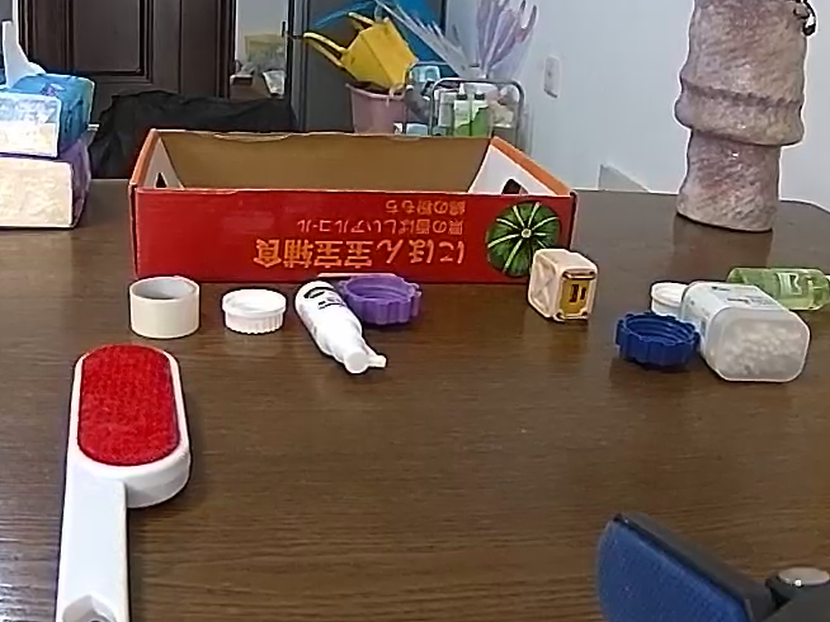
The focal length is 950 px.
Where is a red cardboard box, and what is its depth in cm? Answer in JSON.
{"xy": [222, 206], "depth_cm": 66.2}
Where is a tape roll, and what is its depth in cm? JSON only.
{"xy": [159, 304], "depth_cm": 58.3}
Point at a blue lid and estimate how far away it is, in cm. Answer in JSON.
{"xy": [659, 343], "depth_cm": 56.0}
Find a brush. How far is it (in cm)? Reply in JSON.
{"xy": [130, 436], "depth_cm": 41.4}
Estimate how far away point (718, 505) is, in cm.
42.0
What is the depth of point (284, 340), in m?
0.589
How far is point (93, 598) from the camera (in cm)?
32.2
